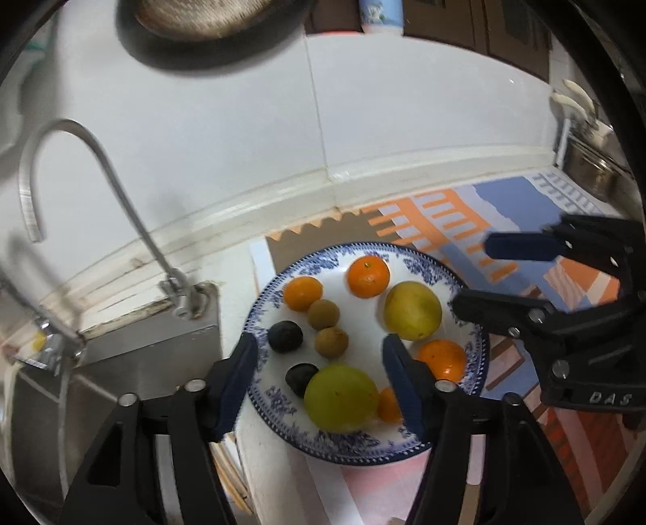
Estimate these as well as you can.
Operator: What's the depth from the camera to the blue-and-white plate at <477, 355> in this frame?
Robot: The depth is 16.4 cm.
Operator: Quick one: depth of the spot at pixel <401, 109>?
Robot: About 27.5 cm from the camera.
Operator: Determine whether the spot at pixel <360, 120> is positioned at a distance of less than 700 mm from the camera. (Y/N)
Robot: Y.
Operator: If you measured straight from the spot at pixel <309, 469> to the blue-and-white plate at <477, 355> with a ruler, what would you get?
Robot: ~15.6 cm
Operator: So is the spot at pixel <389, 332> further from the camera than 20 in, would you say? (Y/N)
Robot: N.
